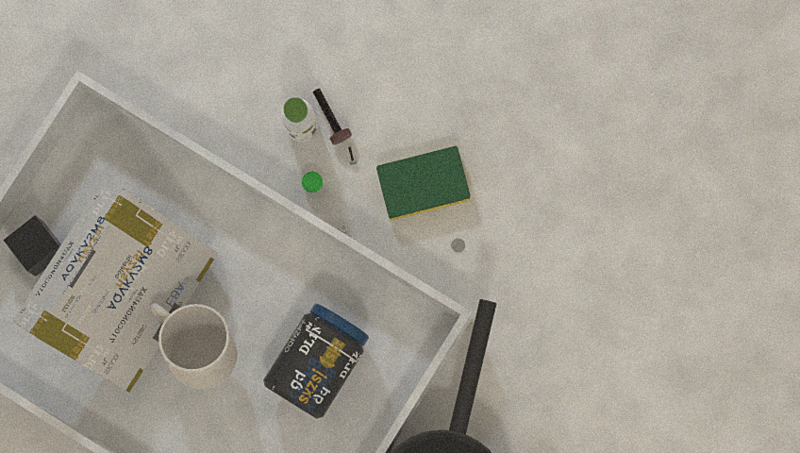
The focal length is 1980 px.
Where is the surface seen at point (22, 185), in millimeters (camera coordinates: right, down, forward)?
(-494, -54, 2591)

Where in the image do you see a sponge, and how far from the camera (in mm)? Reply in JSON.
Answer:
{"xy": [424, 183], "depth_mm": 2577}

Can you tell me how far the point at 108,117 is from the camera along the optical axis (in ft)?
8.63

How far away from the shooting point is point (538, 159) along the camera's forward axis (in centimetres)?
260.4

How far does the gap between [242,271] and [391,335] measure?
21.3 centimetres

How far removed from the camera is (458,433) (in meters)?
2.46

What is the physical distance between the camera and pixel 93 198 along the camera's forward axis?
2.48m

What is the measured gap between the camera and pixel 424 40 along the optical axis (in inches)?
103.70

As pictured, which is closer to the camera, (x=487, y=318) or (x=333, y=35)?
(x=487, y=318)

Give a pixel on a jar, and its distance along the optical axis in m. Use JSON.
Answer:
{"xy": [316, 360], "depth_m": 2.481}

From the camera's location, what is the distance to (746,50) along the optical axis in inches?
102.97

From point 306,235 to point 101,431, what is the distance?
1.204ft

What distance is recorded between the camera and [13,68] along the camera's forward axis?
2649mm

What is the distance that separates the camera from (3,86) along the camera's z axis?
8.680 ft

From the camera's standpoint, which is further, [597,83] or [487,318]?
[597,83]

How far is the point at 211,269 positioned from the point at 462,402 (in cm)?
38.7

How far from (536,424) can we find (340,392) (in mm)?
256

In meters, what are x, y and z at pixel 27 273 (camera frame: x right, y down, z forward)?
(-0.488, 0.061, 2.602)
